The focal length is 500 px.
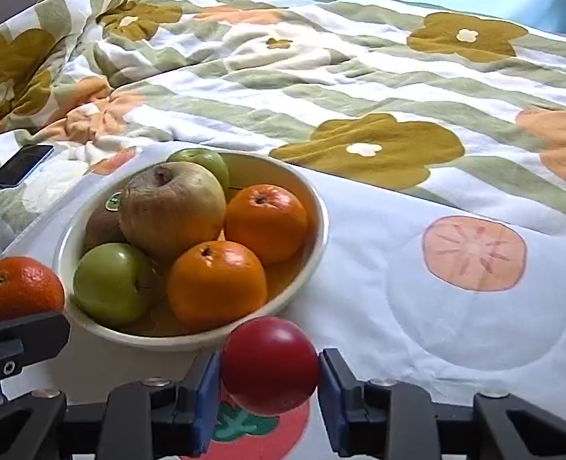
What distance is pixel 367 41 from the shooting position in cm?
112.7

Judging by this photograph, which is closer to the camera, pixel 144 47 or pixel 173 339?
pixel 173 339

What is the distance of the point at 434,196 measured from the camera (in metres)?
0.658

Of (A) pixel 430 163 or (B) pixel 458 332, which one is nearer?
(B) pixel 458 332

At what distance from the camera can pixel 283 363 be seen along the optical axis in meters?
0.142

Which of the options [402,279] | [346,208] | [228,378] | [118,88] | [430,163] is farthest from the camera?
[118,88]

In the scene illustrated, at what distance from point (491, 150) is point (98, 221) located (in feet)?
2.047

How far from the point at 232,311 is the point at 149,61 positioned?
0.980 meters

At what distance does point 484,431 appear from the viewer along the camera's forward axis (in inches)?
3.23

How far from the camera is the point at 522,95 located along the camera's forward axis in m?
0.879

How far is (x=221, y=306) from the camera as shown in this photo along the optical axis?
28.9cm

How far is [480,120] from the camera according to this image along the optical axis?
2.683ft

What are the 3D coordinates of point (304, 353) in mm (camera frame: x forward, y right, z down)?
(146, 6, 36)

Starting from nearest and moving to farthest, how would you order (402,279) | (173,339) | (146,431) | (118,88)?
(146,431) < (173,339) < (402,279) < (118,88)

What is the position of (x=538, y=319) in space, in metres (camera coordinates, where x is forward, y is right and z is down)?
(0.306, 0.173, 0.059)

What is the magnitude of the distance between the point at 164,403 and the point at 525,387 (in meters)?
0.246

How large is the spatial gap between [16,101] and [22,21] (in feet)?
0.587

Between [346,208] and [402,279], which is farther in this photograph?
[346,208]

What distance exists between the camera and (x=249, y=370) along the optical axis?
0.466ft

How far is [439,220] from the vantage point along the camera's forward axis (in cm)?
38.8

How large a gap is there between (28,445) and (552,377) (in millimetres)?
296

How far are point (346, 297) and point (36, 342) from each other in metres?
0.222

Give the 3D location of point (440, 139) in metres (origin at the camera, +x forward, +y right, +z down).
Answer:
(0.779, 0.253, -0.147)
